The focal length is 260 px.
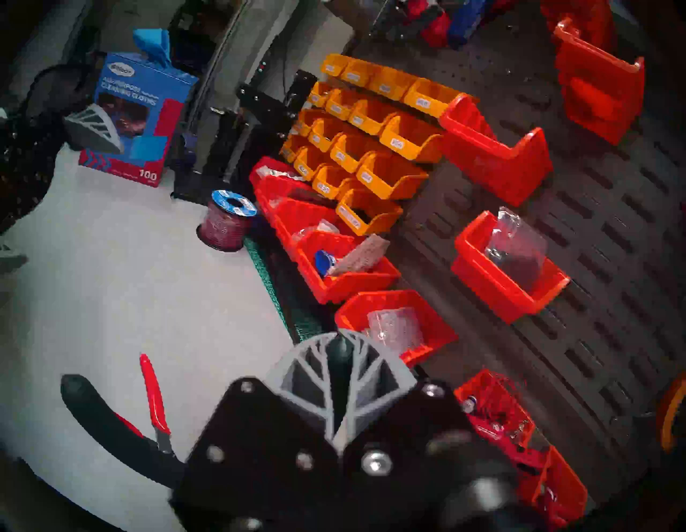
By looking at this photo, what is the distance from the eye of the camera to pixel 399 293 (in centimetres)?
39.0

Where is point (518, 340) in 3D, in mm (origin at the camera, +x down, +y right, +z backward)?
(110, 259, -346)

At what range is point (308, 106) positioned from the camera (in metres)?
0.657

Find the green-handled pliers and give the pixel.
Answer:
(111, 420)

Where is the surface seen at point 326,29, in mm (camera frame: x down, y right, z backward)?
(-775, -39, -753)

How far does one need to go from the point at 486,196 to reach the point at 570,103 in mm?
175

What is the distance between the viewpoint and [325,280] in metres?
0.390

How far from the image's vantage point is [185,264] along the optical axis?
42.0 cm

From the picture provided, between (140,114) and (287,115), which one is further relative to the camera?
(287,115)

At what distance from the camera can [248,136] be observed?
681 mm

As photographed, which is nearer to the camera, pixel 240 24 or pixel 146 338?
pixel 146 338

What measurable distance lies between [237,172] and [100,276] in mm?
490

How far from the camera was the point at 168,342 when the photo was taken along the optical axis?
11.84 inches

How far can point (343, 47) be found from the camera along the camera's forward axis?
2.189ft

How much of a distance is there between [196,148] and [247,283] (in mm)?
427

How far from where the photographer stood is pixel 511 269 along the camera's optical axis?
0.869 feet

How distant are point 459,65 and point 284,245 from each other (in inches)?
18.45

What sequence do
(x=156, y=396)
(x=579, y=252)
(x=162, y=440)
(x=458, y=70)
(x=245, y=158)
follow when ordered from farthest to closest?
(x=245, y=158)
(x=458, y=70)
(x=579, y=252)
(x=156, y=396)
(x=162, y=440)
